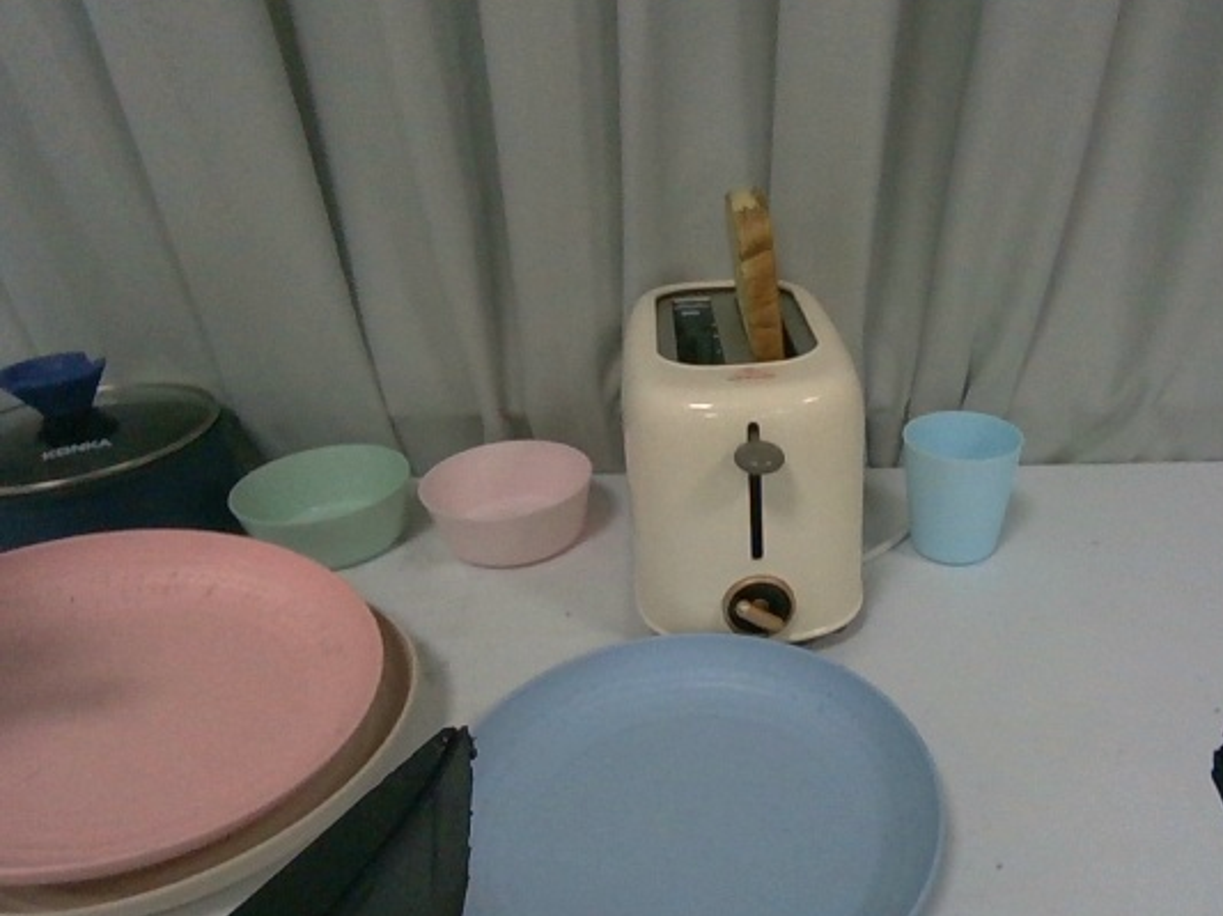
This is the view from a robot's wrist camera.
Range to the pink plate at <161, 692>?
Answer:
49.7 centimetres
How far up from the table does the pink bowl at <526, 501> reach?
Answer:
4.6 centimetres
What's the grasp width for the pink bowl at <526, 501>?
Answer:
10.9 centimetres
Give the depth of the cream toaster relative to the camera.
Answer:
46.1 centimetres
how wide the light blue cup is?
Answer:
6.6 centimetres
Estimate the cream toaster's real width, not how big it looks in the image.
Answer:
12.5 centimetres
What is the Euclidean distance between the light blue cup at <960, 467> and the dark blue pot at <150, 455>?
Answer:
50.9 centimetres
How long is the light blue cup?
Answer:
10.2 centimetres
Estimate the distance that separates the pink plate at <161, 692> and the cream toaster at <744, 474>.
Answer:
34.2 centimetres
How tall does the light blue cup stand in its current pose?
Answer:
8.0 centimetres
